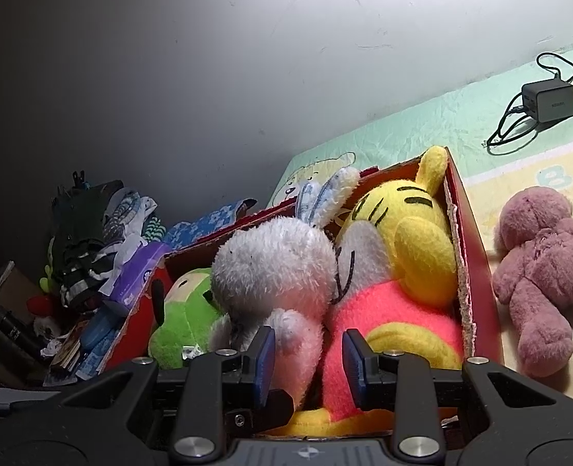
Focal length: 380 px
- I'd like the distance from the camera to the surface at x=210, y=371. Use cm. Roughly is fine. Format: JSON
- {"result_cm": 9}
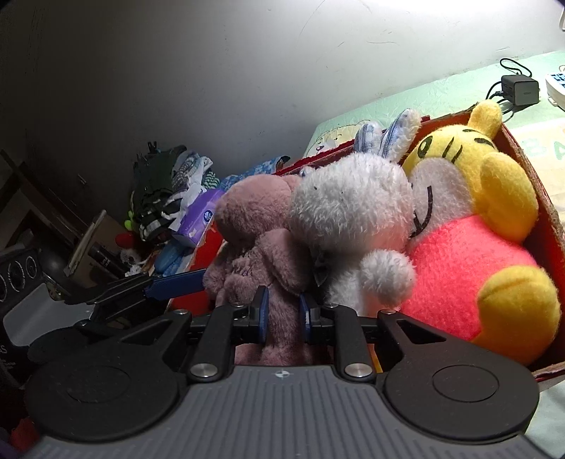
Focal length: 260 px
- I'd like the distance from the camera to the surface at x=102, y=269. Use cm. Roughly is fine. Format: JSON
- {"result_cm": 94}
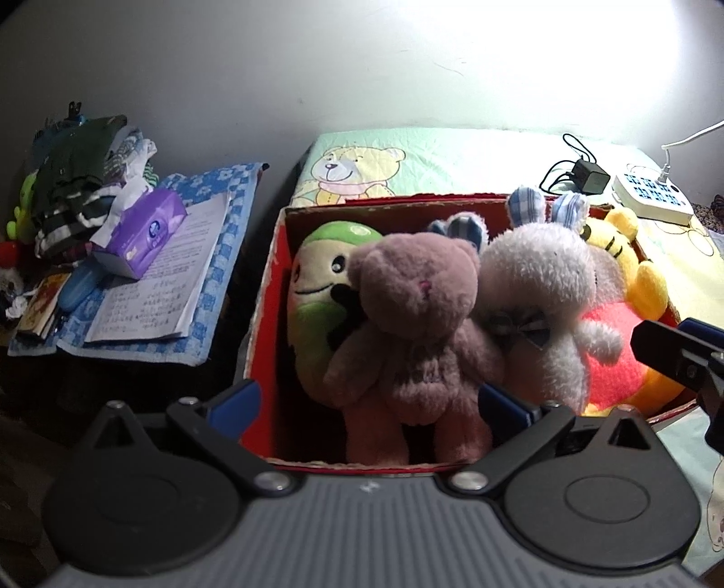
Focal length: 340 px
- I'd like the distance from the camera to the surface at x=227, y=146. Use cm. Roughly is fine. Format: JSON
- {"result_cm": 62}
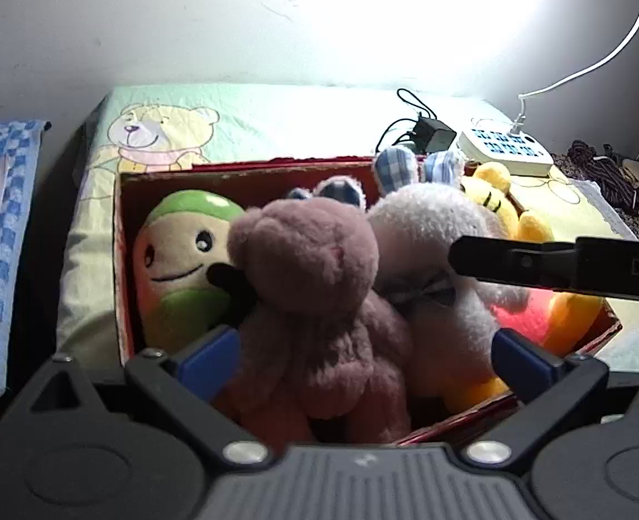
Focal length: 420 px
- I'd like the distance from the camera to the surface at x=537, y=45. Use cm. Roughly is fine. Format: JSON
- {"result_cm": 73}
